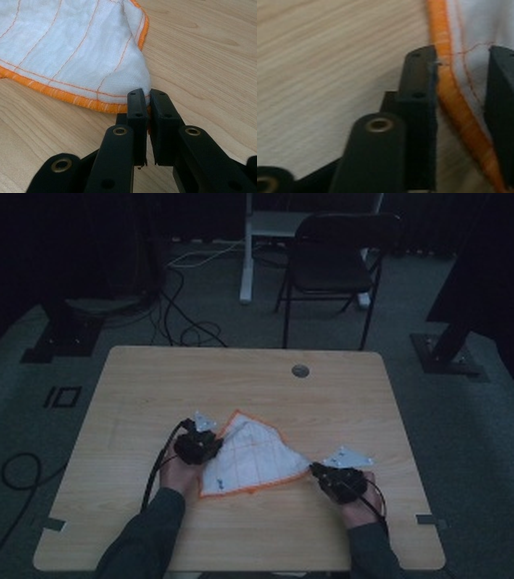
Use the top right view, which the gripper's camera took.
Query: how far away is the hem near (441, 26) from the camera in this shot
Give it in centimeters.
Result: About 12.2cm.
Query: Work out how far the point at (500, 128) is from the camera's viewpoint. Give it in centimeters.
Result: 8.2cm.
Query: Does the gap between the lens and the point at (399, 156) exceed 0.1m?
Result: No.
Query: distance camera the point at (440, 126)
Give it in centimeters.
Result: Around 10.9cm.
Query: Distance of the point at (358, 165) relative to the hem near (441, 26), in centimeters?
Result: 7.6cm
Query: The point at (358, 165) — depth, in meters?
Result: Maybe 0.063m.
